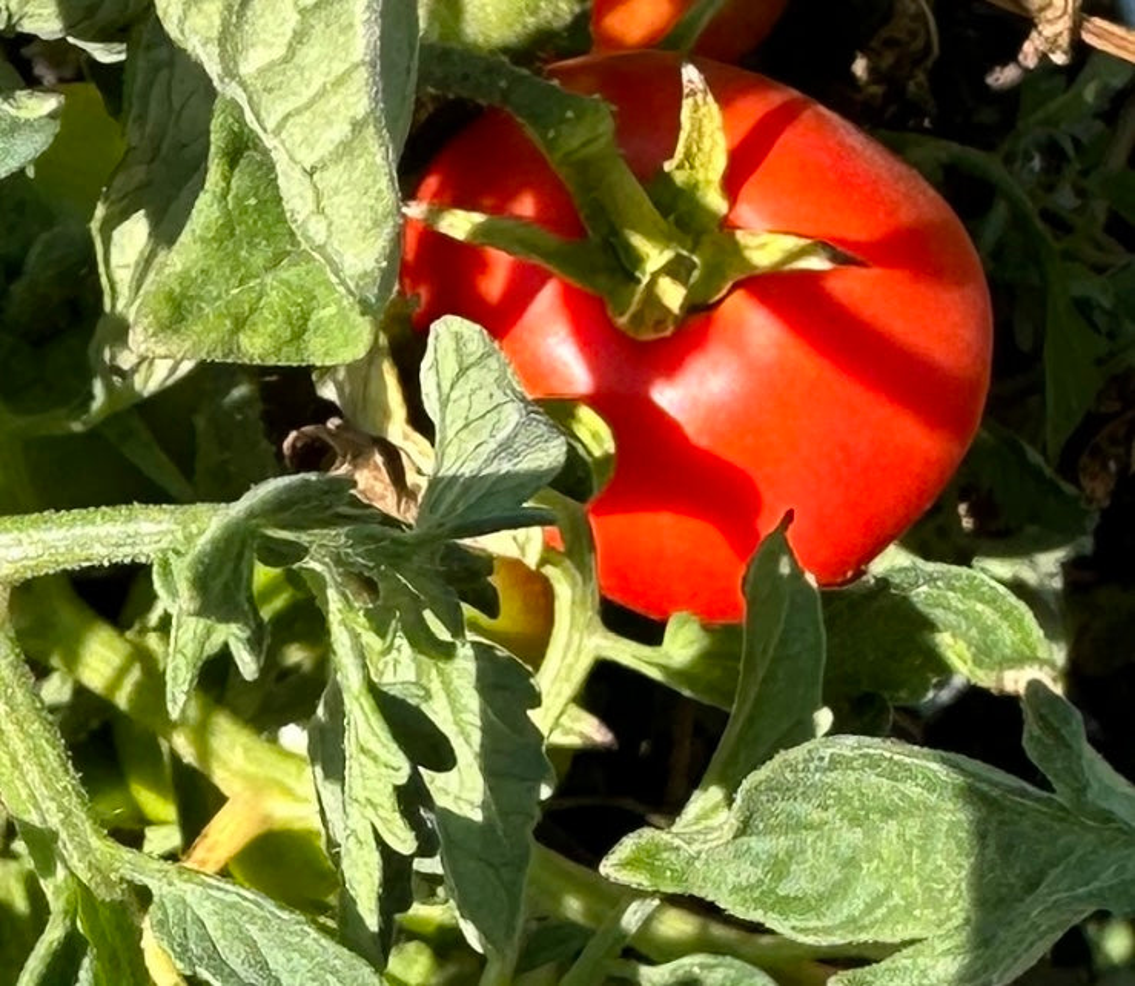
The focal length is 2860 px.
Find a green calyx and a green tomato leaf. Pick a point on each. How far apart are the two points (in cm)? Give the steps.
Green calyx: at (615, 208), depth ≈ 34.3 cm
Green tomato leaf: at (148, 203), depth ≈ 35.2 cm
Offset in the image plane ≈ 5.7 cm
Depth offset = 35.2 - 34.3 = 0.9 cm
Straight-line distance = √(offset in the image plane² + depth offset²) = √(5.7² + 0.9²) = 5.8 cm
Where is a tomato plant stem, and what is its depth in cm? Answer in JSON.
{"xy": [145, 701], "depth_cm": 37.6}
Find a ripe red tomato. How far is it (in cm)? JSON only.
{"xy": [744, 360], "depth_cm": 34.7}
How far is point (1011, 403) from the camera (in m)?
0.465
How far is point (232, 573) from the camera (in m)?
0.304
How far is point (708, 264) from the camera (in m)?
0.346
